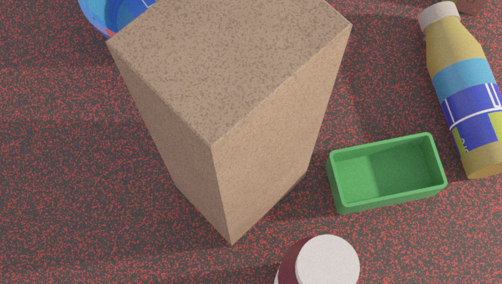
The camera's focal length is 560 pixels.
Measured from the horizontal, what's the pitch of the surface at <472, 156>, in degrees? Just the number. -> 64
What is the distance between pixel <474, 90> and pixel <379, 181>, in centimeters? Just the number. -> 9.5
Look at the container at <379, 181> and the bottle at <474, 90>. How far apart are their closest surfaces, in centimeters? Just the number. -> 1.8
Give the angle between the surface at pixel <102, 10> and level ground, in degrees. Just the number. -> 74
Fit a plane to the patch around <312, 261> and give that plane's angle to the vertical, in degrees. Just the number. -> 90
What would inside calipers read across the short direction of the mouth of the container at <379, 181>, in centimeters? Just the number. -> 3.8
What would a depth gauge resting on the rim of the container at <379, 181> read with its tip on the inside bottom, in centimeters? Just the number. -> 2.3
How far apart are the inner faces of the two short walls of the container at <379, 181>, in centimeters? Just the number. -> 7.3
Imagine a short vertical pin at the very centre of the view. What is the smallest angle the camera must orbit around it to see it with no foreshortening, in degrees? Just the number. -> 70
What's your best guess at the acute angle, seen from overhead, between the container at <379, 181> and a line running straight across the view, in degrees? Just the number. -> 12
